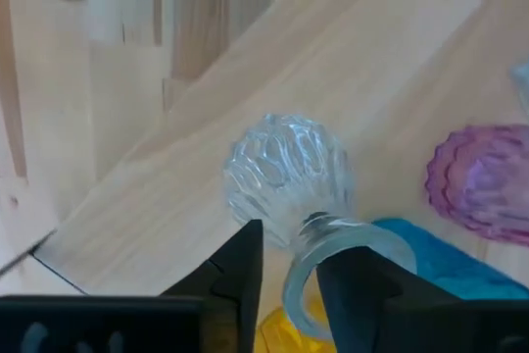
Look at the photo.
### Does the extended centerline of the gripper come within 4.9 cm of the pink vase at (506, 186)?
No

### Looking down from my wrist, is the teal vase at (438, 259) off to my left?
No

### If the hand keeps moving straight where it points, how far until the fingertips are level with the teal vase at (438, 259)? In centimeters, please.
About 3.5 cm

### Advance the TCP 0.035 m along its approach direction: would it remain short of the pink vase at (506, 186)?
Yes

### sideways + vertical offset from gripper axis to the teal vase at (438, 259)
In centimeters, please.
7.5 cm to the right and 3.4 cm down

